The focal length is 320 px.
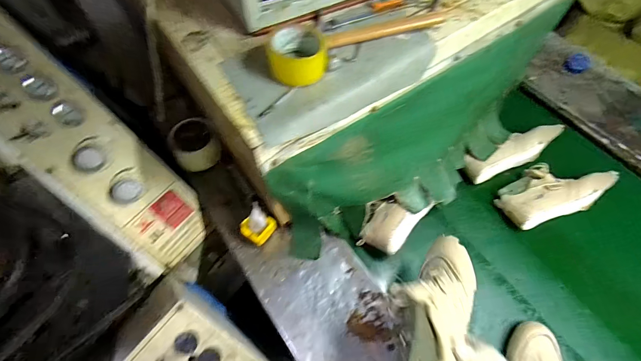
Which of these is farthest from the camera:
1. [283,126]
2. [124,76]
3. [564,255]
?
[124,76]

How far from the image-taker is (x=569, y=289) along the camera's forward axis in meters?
0.757

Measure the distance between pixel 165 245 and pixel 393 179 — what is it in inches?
22.66

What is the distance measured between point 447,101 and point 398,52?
8.90 inches

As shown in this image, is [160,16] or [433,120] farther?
[433,120]

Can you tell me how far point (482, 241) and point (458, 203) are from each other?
0.366 feet

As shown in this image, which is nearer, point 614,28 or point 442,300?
point 442,300

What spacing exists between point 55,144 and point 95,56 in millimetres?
737

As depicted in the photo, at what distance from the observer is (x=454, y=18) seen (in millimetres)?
601

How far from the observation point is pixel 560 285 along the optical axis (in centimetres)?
73.4

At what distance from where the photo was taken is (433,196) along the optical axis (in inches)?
29.61

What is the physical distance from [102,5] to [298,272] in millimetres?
1290

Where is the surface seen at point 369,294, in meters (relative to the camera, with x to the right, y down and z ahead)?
(0.107, 0.247, 0.690)

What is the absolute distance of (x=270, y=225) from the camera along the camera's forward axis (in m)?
0.729

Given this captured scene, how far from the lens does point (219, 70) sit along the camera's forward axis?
1.803ft

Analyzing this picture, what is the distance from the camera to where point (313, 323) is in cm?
67.8

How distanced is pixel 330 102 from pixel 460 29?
0.305m

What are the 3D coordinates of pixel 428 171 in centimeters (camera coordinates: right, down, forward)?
(25.3, -2.2, 74.6)

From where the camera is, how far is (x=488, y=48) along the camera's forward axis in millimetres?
683

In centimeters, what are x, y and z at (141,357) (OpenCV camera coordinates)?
(-31.6, 31.2, 56.2)

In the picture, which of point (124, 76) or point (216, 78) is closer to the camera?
point (216, 78)

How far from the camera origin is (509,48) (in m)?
0.729

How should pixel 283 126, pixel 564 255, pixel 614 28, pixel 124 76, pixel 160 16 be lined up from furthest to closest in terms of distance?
1. pixel 614 28
2. pixel 124 76
3. pixel 564 255
4. pixel 160 16
5. pixel 283 126
